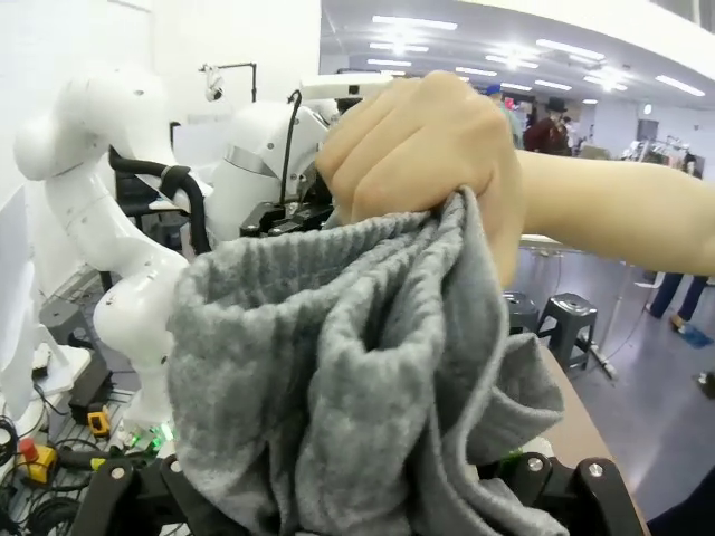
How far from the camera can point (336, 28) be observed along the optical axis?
4803 millimetres

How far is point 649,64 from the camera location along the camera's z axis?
3623 mm

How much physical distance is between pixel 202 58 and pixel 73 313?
2861 millimetres

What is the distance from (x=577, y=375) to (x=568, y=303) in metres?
0.46

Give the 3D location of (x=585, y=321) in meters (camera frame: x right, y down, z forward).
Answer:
(1.270, 0.233, 2.015)

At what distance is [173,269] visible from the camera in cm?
68.9

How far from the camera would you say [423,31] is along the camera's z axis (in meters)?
4.71

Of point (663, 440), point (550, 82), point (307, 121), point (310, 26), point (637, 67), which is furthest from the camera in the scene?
point (550, 82)

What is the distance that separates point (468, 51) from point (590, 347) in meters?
4.82

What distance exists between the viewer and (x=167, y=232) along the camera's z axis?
9.912ft

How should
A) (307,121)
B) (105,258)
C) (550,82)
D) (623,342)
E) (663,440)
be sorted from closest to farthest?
1. (307,121)
2. (105,258)
3. (663,440)
4. (623,342)
5. (550,82)

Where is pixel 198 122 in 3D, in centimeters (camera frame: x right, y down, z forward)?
(-99.9, -98.0, 226.8)

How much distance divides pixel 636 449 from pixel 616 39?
13.142ft

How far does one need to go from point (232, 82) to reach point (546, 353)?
87.71 inches

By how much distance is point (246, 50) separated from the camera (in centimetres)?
337.9

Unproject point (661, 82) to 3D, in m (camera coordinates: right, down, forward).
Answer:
(4.408, -2.866, 4.176)

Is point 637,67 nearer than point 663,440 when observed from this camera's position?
No

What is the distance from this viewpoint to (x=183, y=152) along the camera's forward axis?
2.17 metres

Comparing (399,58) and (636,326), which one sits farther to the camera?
(399,58)

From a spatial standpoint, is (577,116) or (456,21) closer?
(456,21)

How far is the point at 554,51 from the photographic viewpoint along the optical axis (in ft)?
15.21

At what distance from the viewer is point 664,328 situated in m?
2.58

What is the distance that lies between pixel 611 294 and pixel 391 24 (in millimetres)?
4106
